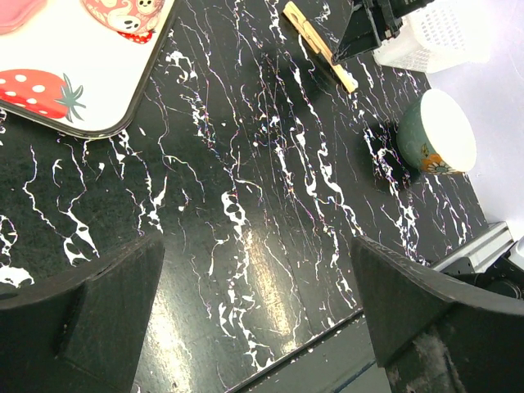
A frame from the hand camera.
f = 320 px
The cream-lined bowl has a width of 14.7 centimetres.
